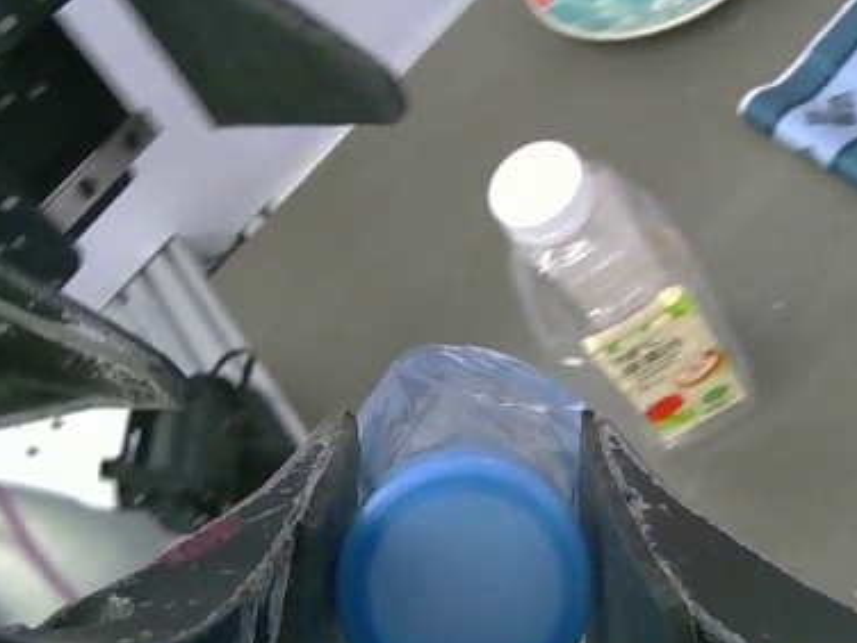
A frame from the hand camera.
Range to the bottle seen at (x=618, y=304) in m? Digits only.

0.386

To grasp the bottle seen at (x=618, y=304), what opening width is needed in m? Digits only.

0.076

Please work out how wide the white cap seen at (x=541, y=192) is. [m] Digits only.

0.041

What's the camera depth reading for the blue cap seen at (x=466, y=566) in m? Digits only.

0.108

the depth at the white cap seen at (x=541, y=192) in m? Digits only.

0.355

